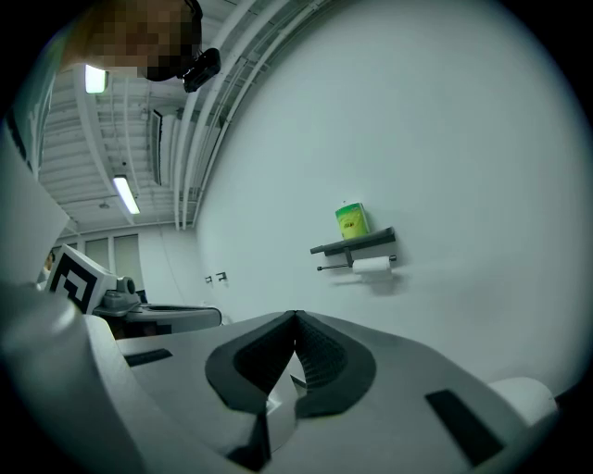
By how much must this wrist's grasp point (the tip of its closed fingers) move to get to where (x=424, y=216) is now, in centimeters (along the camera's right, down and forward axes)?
(38.0, -11.7, 21.4)

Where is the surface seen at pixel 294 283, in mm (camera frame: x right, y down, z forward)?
(-13, 254, 754)

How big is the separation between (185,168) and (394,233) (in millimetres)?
2419

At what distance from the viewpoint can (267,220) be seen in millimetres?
862

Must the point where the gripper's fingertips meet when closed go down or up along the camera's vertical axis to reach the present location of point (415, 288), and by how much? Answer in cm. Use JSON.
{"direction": "down", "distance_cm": 10.9}

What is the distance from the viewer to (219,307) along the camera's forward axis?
2357mm

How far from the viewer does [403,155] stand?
1.074 ft

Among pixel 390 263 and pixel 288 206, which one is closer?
pixel 390 263

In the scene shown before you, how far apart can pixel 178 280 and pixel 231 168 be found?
3286 millimetres

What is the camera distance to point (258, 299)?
110.0cm

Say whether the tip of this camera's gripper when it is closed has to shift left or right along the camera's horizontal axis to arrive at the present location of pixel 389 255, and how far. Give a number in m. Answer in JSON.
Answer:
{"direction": "right", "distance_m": 0.314}

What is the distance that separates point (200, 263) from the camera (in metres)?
3.198

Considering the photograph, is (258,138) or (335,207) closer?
(335,207)

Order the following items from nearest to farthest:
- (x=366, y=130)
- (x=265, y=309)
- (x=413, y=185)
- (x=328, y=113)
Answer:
(x=413, y=185) < (x=366, y=130) < (x=328, y=113) < (x=265, y=309)

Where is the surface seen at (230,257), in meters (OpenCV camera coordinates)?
(-0.722, 0.216, 1.433)

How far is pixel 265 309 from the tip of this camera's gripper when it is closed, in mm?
1091

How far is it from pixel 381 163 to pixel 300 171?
1.187 feet

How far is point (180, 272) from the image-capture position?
9.399 ft

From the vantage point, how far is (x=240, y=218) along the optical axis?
1.139m

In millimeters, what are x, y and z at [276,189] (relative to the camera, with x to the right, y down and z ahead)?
(-113, -278, 766)

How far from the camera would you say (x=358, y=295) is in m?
0.500

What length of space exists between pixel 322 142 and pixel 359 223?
0.390 metres

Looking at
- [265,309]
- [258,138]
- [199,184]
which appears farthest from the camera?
[199,184]

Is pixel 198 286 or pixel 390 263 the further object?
pixel 198 286

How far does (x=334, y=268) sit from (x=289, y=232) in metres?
0.302

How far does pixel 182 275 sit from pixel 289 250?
3.654 metres

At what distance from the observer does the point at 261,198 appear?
2.889 ft
